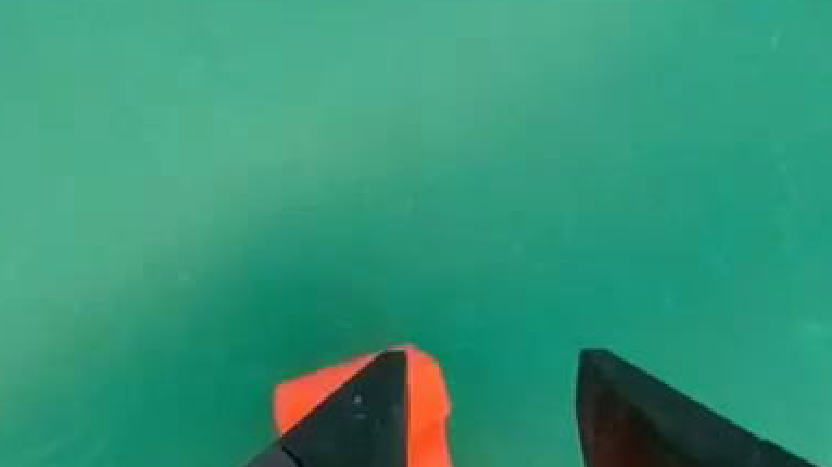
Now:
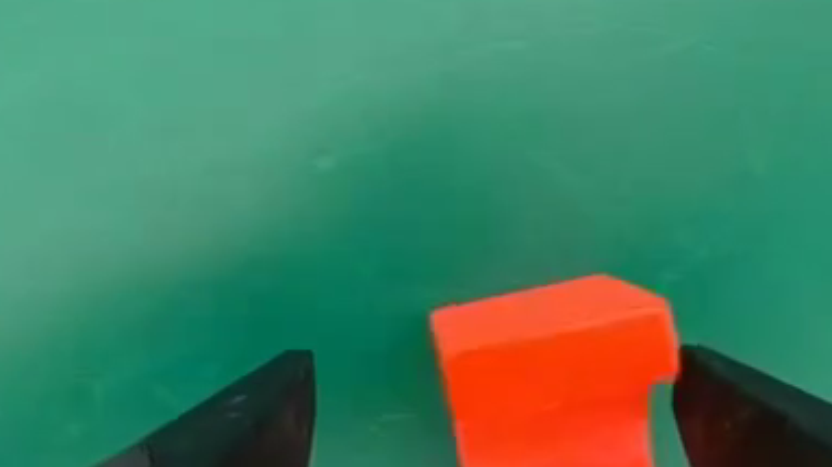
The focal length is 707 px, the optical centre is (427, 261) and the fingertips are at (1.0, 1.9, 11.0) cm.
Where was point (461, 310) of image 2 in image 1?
[296, 384]
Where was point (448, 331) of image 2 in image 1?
[284, 401]
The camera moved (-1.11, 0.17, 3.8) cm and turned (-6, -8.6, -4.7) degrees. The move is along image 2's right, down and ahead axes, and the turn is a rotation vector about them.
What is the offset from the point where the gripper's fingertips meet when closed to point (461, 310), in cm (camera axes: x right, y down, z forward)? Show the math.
In image 1: (296, 384)
Lens distortion: small
Without the rotation = (296, 384) rotated by (6, 8.6, 4.7) degrees = (398, 301)
Shift in x = 398 - 461 = -63 px
Pixels from centre = 398 - 427 = -29 px
Depth = (focal length × move right - pixels from centre × move ahead) / shift = (707 × (-1.11) - (-29) × 3.8) / (-63) = (-784.77 - (-110.2)) / (-63) = -674.57 / (-63) = 10.7 cm
Right of the camera = (x - centre x) × depth / focal length = (461 - 427) × 10.7 / 707 = 0.5 cm
Down from the camera = (y - centre y) × depth / focal length = (310 - 261) × 10.7 / 707 = 0.7 cm
Offset = (right, down, depth) - fingertips = (0.5, 0.7, 10.7) - (1.0, 1.9, 11.0) = (-0.5, -1.2, -0.3) cm
Is that point where the fingertips would close? maybe
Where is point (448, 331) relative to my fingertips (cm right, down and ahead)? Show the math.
In image 1: (284, 401)
Lens distortion: small
Without the rotation = (284, 401) rotated by (6, 8.6, 4.7) degrees = (386, 316)
Shift in x = 386 - 448 = -62 px
Pixels from centre = 386 - 427 = -41 px
Depth = (focal length × move right - pixels from centre × move ahead) / shift = (707 × (-1.11) - (-41) × 3.8) / (-62) = (-784.77 - (-155.8)) / (-62) = -628.97 / (-62) = 10.1 cm
Right of the camera = (x - centre x) × depth / focal length = (448 - 427) × 10.1 / 707 = 0.3 cm
Down from the camera = (y - centre y) × depth / focal length = (331 - 261) × 10.1 / 707 = 1.0 cm
Offset = (right, down, depth) - fingertips = (0.3, 1.0, 10.1) - (1.0, 1.9, 11.0) = (-0.7, -0.9, -0.9) cm
Is that point where the fingertips would close? maybe
